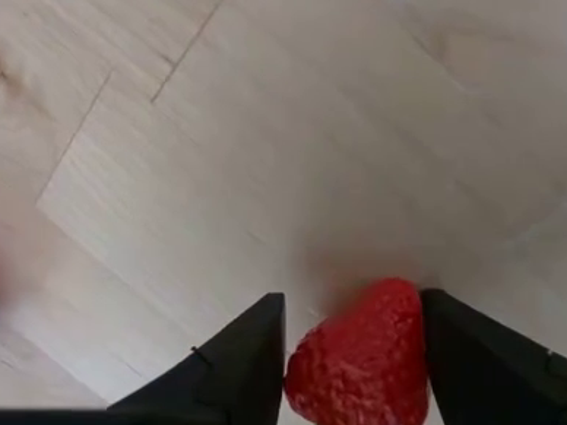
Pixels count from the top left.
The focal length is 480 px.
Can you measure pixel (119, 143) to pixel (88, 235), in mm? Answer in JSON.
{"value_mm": 29}

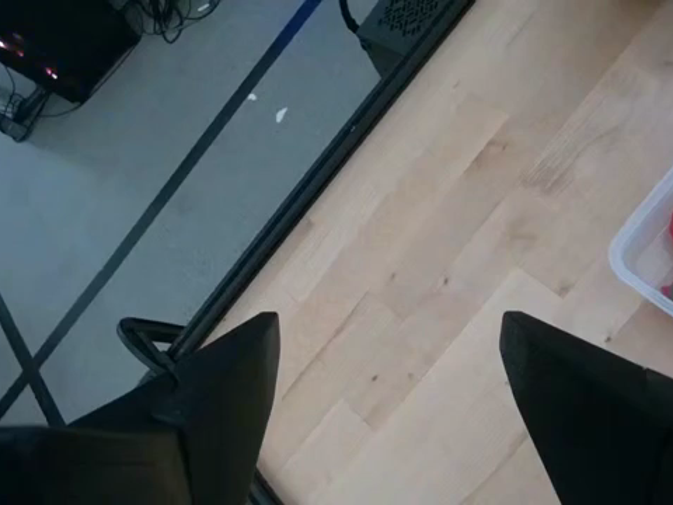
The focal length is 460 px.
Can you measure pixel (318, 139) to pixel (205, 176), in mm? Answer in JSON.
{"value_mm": 491}

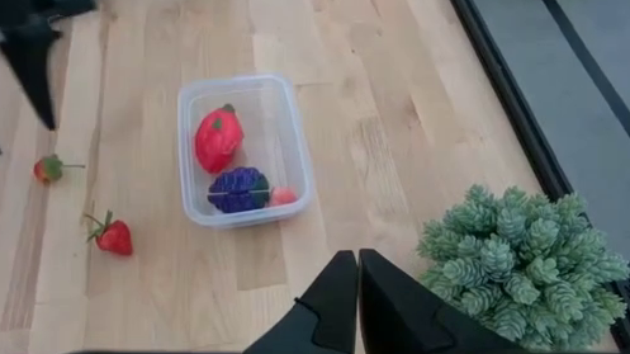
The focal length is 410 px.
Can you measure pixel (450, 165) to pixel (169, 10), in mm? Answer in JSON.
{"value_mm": 434}

